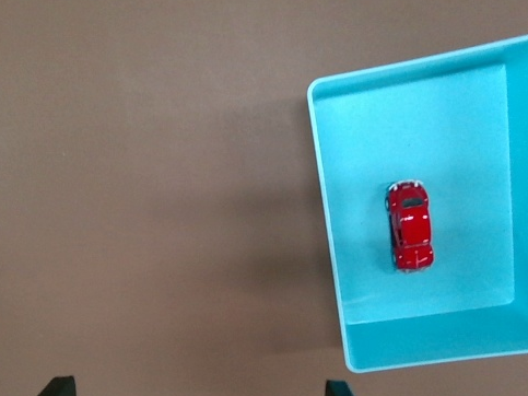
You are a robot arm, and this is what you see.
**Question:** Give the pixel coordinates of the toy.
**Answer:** x=410, y=228

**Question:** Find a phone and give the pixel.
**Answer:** not found

